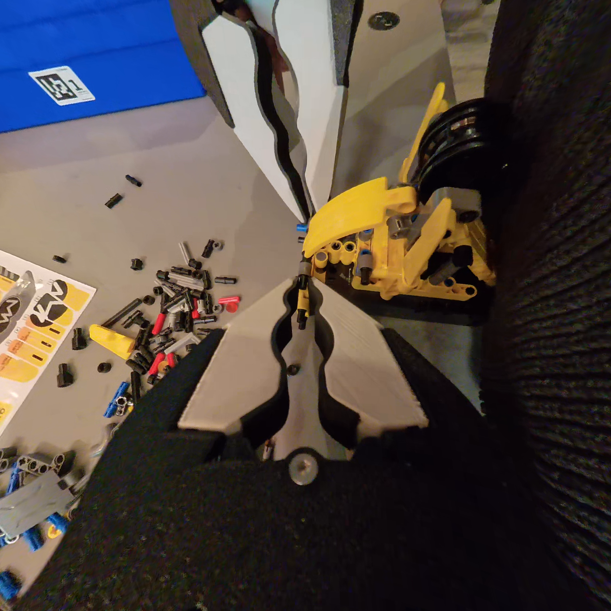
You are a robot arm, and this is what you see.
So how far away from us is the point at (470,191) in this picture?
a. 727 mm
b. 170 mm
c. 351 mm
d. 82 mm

d. 82 mm

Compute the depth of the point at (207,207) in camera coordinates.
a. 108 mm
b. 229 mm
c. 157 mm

b. 229 mm

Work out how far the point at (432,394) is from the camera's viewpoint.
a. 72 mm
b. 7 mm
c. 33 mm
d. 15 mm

a. 72 mm

